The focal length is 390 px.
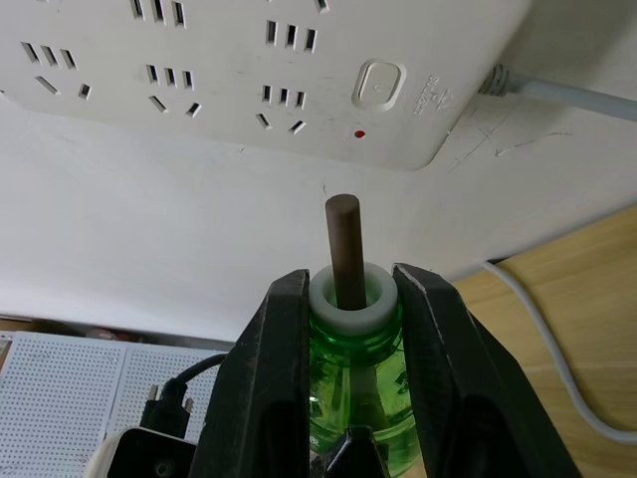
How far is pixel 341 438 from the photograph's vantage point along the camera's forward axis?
0.313ft

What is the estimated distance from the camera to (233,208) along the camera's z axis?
0.292 meters

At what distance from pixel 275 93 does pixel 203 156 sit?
0.107 m

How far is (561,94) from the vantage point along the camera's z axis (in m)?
0.144

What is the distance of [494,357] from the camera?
2.66 inches

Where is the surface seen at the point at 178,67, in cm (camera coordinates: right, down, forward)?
(-4.6, -5.7, 12.6)

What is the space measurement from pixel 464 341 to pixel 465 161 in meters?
0.181

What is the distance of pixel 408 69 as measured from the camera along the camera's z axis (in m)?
0.121

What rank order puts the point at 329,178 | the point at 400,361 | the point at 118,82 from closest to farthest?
the point at 400,361, the point at 118,82, the point at 329,178

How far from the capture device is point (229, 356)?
0.069 metres

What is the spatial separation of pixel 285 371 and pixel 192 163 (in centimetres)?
19.8

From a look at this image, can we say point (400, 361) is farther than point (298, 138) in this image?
No

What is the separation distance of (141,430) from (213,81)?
5.82 inches

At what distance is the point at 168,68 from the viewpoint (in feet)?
0.418

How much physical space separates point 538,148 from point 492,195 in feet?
0.197

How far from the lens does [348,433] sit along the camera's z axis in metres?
0.094

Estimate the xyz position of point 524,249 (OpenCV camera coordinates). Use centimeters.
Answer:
(19.6, 0.8, 36.8)

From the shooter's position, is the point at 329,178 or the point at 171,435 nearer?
the point at 171,435

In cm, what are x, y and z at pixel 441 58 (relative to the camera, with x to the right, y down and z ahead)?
(3.7, -5.6, 11.7)

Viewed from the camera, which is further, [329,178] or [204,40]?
[329,178]

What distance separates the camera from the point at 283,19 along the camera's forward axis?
0.110 metres

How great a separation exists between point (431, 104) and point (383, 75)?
0.069ft

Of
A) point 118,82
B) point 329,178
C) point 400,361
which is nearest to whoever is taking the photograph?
point 400,361
